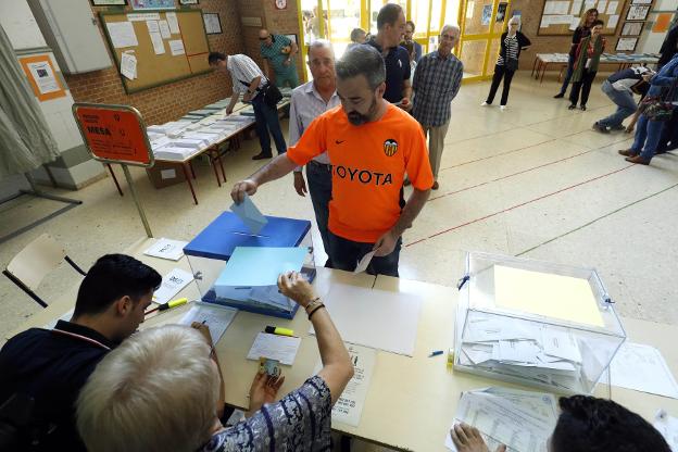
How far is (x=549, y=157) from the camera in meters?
4.66

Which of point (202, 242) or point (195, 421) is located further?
point (202, 242)

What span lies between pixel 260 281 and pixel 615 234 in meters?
3.31

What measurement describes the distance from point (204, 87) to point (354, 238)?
5.56 metres

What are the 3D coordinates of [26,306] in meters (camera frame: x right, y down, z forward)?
(-2.35, 0.61, 2.63)

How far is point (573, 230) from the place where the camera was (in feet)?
10.4

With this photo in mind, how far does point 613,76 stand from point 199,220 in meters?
6.00

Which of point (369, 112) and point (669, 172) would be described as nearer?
point (369, 112)

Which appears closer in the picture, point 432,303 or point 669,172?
point 432,303

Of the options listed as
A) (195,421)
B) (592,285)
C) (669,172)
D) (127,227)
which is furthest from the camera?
(669,172)

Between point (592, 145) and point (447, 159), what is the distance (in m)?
2.16

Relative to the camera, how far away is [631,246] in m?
2.96

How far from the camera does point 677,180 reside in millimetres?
3938

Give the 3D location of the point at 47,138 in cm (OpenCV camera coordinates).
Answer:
(-308, -92, 369)

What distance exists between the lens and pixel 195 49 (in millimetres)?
5641

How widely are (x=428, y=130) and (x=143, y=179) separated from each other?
358 cm

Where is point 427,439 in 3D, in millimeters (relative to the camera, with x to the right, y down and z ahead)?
(267, 643, 1053)

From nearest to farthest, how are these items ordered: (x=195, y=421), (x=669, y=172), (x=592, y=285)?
(x=195, y=421)
(x=592, y=285)
(x=669, y=172)

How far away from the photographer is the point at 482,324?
127 centimetres

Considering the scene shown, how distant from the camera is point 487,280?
138 centimetres

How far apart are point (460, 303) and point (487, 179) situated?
10.2 feet

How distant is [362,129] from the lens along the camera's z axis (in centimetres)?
144
